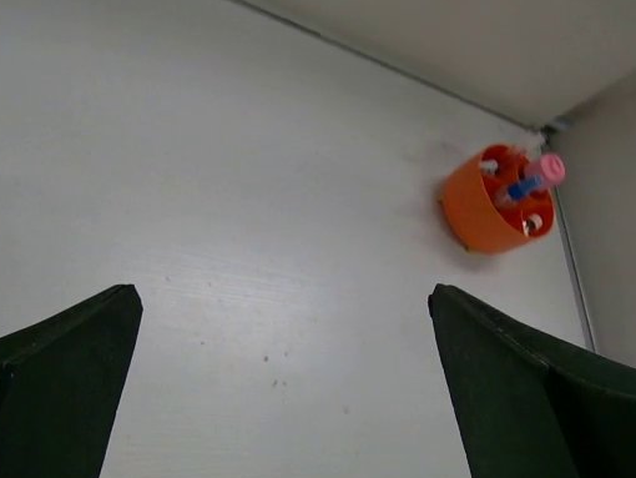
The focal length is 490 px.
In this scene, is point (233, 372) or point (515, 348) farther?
point (233, 372)

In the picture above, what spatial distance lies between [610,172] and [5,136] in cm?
95.0

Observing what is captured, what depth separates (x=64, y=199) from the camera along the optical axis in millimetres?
462

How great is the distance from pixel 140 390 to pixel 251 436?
116mm

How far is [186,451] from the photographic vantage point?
43.6 centimetres

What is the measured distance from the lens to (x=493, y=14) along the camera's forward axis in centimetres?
74.3

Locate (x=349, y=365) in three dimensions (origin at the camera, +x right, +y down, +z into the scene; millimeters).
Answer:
(36, 144, 556)

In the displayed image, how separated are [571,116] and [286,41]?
621 mm

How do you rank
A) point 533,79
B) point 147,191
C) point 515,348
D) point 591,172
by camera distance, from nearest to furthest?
point 515,348
point 147,191
point 533,79
point 591,172

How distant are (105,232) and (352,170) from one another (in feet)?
1.108

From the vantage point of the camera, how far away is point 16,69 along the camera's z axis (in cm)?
48.6

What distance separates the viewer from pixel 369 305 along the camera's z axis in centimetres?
60.2

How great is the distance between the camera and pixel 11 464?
0.084 metres

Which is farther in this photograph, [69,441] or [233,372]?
[233,372]

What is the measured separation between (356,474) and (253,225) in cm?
29.1

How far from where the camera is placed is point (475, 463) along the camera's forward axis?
0.116 meters

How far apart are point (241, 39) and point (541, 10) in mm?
453

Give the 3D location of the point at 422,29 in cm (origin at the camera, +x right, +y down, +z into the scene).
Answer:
(16.3, -32.8, 76.8)

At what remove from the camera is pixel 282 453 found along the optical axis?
0.480 metres

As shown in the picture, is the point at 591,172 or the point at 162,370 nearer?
the point at 162,370

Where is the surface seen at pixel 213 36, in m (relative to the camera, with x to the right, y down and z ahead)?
(-0.137, -0.266, 0.637)

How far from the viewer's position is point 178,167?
1.766 ft

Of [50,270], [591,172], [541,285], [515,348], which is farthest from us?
[591,172]
